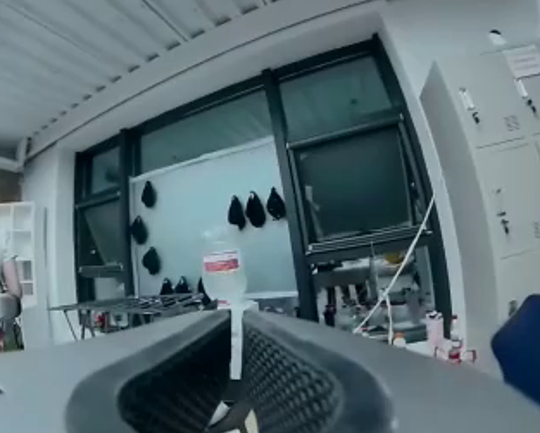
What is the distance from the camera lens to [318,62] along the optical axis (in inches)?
77.53

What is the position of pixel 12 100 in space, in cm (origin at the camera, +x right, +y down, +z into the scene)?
(-279.2, -119.7, 187.0)

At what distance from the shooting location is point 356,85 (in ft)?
6.483

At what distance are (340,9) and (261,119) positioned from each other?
1098 millimetres

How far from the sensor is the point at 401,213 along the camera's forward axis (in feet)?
6.310

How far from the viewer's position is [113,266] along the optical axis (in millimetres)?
2542

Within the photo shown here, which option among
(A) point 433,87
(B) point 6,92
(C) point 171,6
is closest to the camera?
(A) point 433,87

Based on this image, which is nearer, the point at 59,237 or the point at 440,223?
the point at 440,223

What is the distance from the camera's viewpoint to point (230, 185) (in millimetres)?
2176

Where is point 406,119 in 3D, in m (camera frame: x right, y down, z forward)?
(0.967, -0.650, 1.659)

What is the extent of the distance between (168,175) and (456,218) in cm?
232.4

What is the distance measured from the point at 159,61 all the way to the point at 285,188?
1.636 metres

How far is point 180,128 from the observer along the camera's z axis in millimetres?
2472

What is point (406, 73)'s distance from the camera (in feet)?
4.727

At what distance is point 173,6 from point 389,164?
201.9 centimetres

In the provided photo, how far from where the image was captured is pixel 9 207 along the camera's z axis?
2228 millimetres

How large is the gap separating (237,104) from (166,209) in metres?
1.215

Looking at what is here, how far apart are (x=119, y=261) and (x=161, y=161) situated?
117.8cm

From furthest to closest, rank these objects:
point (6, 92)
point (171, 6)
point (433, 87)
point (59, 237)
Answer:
point (59, 237) → point (6, 92) → point (171, 6) → point (433, 87)

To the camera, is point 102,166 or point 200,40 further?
point 102,166

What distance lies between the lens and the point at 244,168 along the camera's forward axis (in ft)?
7.053

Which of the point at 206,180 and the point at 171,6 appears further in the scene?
the point at 206,180

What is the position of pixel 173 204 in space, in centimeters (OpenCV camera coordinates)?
(-91.0, -10.4, 235.1)
